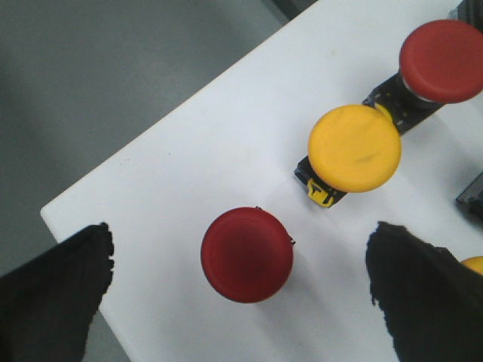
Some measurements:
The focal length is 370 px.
Operator: A list of the two items meant to run from left to right was accidentally written right to left. Which item heads that mistaken list, the red button @ (247,253) or the yellow button @ (355,141)? Format: JSON
Robot: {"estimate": "the yellow button"}
Operator: To stack the yellow button @ (355,141) on top of the red button @ (247,253), which way across the picture must the yellow button @ (355,141) be moved, right or left? Format: JSON
Robot: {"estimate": "left"}
